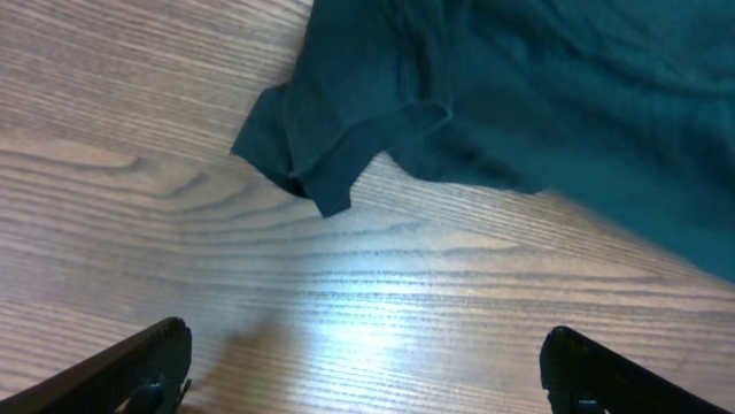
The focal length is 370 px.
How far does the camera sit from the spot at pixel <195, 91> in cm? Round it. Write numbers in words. Twenty-two centimetres.
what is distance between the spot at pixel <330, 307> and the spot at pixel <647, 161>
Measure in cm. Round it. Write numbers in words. Twenty-three centimetres.
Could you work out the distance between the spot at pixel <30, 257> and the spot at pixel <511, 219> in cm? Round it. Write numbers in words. Thirty-two centimetres.
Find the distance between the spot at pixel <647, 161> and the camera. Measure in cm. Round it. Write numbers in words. Twenty-four centimetres.
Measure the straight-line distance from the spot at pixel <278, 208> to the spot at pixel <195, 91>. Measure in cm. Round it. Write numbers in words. Eight centimetres.
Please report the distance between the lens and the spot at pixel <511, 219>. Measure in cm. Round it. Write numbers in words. Twenty-five centimetres.
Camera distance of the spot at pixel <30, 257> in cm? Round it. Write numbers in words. Twenty-five centimetres.
